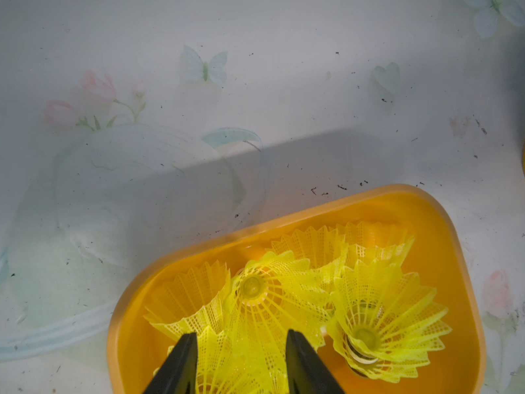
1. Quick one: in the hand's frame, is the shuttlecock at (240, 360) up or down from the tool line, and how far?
2.2 in down
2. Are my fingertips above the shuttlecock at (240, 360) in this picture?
Yes
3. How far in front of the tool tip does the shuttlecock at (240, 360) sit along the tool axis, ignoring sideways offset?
0.9 in
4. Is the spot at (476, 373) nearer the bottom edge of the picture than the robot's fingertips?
Yes
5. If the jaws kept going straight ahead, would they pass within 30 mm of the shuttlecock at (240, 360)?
No
